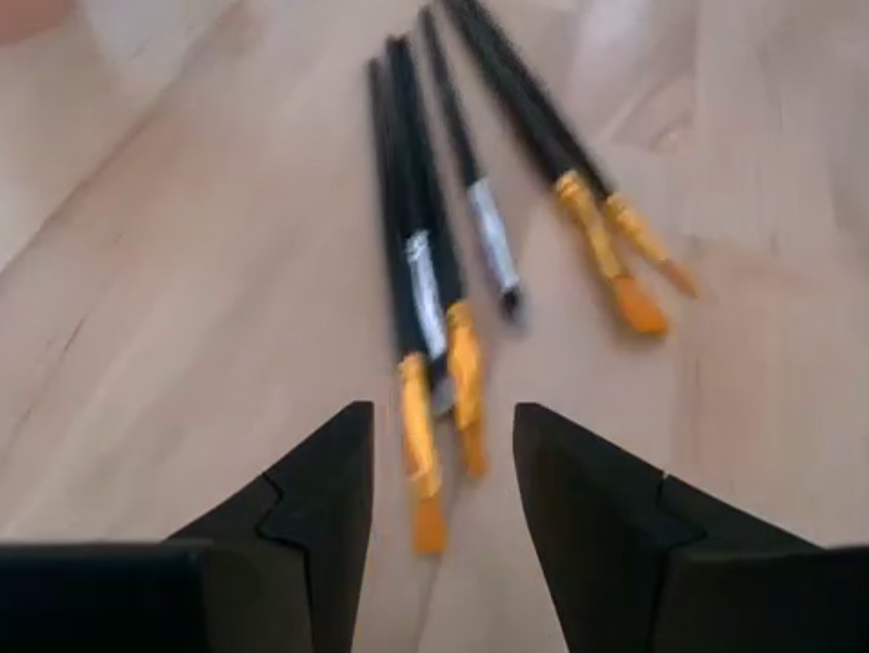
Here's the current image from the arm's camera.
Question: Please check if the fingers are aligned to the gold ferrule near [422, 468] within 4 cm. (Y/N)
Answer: Y.

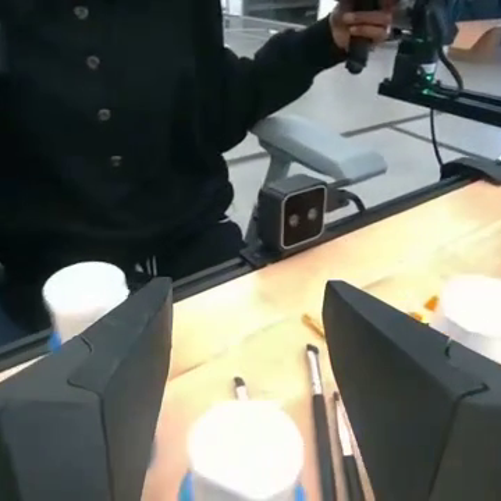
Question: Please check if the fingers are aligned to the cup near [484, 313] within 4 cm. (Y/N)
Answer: N.

